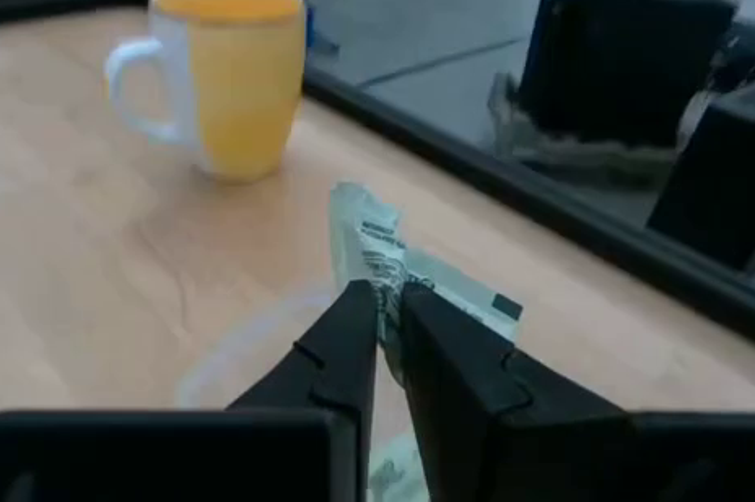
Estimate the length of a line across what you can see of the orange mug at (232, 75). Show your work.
Physical size ≈ 9.9 cm
Edge pixels: (126, 42), (299, 97)
Apparent size = √((299 - 126)² + (97 - 42)²) = 182 px
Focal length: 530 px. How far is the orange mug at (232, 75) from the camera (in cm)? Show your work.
Distance = focal length · physical size / apparent size = 530 · 9.9 / 182 = 28.8 cm
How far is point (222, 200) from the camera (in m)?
0.319
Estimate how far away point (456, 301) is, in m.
0.125
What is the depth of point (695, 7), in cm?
149.1
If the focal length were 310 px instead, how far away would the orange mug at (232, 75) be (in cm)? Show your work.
Distance = focal length · physical size / apparent size = 310 · 9.9 / 182 = 16.9 cm
